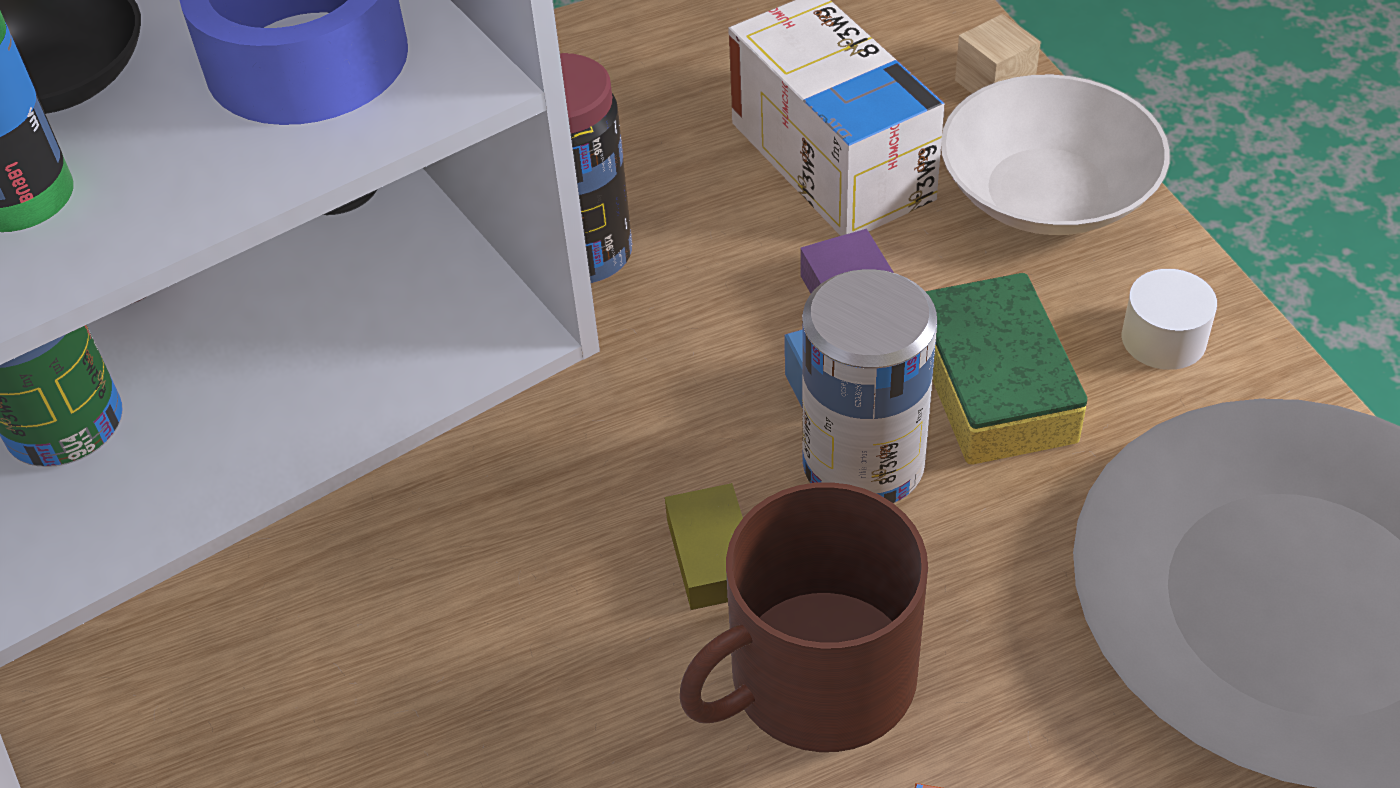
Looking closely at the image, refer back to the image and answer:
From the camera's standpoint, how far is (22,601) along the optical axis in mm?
885

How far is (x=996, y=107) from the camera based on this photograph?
1.079 meters

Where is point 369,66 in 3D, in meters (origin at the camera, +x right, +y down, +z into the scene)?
(-0.161, -0.159, 0.832)

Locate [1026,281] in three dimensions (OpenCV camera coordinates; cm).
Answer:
(18.4, -6.3, 96.4)

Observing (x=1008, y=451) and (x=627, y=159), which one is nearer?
(x=1008, y=451)

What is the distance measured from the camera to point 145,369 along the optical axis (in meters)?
0.987

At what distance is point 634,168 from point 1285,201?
4.922 ft

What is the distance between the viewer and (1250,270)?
2252mm

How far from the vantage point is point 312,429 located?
3.122ft

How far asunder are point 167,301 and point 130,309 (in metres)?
0.022

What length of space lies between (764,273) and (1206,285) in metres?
0.256

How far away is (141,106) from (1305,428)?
24.59 inches

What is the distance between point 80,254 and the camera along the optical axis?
0.782 meters

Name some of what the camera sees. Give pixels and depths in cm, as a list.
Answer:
- block (703,540): 87.9 cm
- cube (995,54): 109.7 cm

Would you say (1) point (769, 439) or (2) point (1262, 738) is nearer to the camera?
(2) point (1262, 738)

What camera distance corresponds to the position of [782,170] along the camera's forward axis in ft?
3.550

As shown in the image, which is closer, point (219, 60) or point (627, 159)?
point (219, 60)

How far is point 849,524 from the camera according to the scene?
32.50 inches
